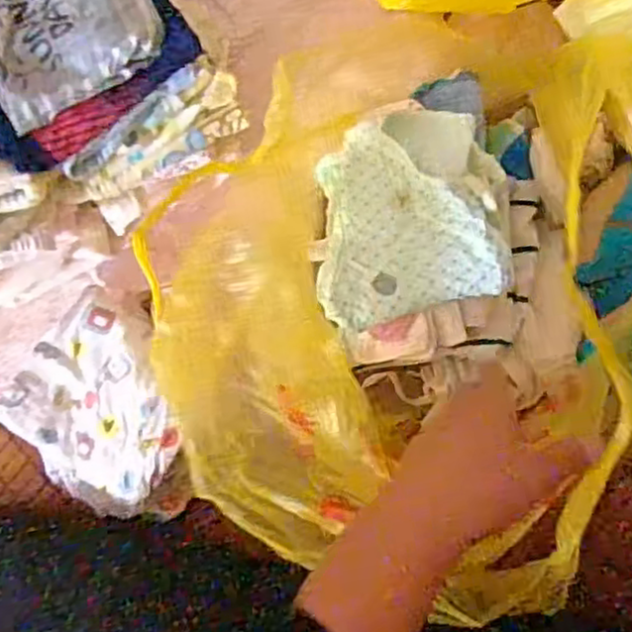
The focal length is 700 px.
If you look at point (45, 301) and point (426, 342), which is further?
point (45, 301)

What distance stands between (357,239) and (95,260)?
26.5 cm

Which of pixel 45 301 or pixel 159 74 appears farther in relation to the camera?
pixel 45 301

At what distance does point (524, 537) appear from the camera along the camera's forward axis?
456mm

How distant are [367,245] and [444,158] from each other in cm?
8.0

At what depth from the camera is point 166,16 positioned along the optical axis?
0.521 meters

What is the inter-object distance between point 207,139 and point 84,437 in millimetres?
252

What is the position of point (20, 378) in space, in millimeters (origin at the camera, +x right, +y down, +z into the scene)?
(-229, 46, 570)

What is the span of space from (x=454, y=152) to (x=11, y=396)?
1.268 feet

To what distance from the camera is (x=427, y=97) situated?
1.834 feet

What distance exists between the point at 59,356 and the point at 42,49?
23.4 cm

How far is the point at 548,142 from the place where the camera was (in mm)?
530

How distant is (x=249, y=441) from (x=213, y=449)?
0.072 feet

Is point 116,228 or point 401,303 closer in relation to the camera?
point 401,303

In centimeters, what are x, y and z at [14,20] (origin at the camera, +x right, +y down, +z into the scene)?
(-22.2, -22.2, 51.7)

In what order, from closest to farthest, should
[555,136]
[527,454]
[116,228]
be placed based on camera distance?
[527,454] < [555,136] < [116,228]

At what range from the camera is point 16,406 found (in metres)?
0.567

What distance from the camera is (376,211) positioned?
48.0cm

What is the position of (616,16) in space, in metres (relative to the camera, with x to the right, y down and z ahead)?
(0.237, -0.236, 0.514)

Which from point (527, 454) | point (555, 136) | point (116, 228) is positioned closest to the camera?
point (527, 454)

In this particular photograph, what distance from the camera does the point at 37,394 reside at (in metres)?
0.569

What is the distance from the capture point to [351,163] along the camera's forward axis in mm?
492

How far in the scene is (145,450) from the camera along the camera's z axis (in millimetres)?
534
